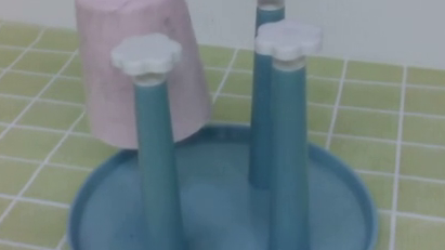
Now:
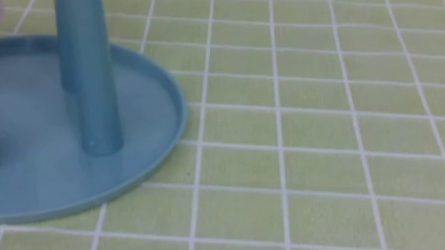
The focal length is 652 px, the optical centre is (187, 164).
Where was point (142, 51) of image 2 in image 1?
[328, 145]
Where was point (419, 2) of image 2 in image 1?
out of view
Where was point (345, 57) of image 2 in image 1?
out of view
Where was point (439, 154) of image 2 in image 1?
out of view
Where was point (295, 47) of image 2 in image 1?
out of view
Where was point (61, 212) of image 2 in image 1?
out of view
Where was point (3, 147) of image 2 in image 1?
[192, 245]
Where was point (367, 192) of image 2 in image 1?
out of view
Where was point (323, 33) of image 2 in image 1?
out of view
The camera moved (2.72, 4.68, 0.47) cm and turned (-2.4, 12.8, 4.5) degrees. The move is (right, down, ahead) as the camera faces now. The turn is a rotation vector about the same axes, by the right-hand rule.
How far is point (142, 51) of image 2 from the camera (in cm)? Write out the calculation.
Match in image 1: (328, 145)
Lens distortion: small
Without the rotation = (328, 145) rotated by (2.4, -12.8, -4.5) degrees = (178, 113)
Shift in y = 113 - 51 = 62 px
Pixels from centre = 113 - 164 = -51 px
Depth = (focal length * move down - pixels from centre * move ahead) / shift = (652 * 4.68 - (-51) * 0.47) / 62 = (3051.36 - (-23.97)) / 62 = 3075.33 / 62 = 49.6 cm
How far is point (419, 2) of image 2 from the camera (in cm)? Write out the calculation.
Match in image 1: out of view, so can't triangulate
Depth by eye ≈ 57.6 cm
